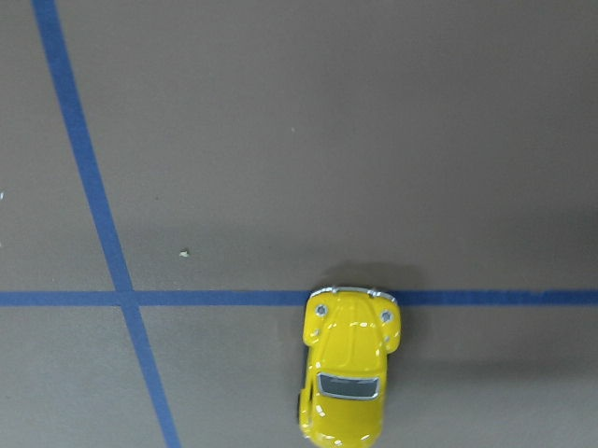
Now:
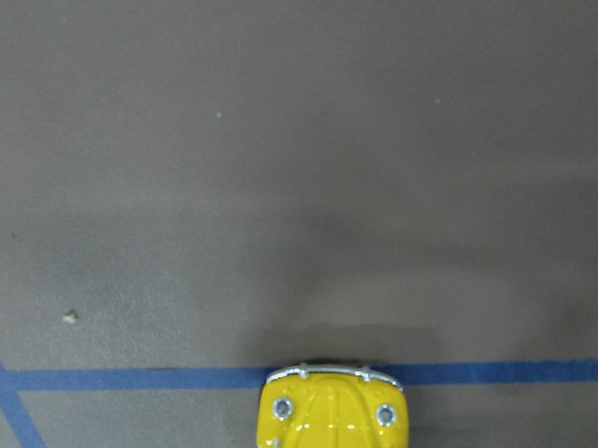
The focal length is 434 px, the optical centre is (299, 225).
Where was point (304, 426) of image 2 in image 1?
[333, 325]
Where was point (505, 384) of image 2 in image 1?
[465, 305]
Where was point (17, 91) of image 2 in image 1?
[173, 111]
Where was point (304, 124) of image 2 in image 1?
[342, 134]
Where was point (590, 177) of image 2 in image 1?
[514, 169]
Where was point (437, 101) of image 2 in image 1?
[421, 122]
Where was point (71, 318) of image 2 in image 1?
[185, 254]
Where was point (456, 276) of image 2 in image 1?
[433, 230]
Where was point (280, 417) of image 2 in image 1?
[319, 316]
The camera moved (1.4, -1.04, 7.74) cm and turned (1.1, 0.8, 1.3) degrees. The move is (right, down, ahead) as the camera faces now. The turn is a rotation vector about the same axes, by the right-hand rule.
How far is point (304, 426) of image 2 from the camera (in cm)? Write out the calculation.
Same point in image 1: (333, 325)
Lens distortion: small
Without the rotation = (333, 325) rotated by (-1.1, -0.8, -1.3) degrees = (329, 333)
Shift in y = 333 - 426 = -93 px
Pixels from centre = 333 - 225 = 108 px
Depth = (focal length * move down - pixels from centre * move ahead) / shift = (434 * (-1.04) - 108 * 7.74) / (-93) = (-451.36 - 835.92) / (-93) = -1287.28 / (-93) = 13.8 cm
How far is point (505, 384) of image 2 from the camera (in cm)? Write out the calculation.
Same point in image 1: (465, 305)
Lens distortion: small
Without the rotation = (465, 305) rotated by (-1.1, -0.8, -1.3) degrees = (461, 309)
Shift in y = 309 - 384 = -75 px
Pixels from centre = 309 - 225 = 84 px
Depth = (focal length * move down - pixels from centre * move ahead) / shift = (434 * (-1.04) - 84 * 7.74) / (-75) = (-451.36 - 650.16) / (-75) = -1101.52 / (-75) = 14.7 cm
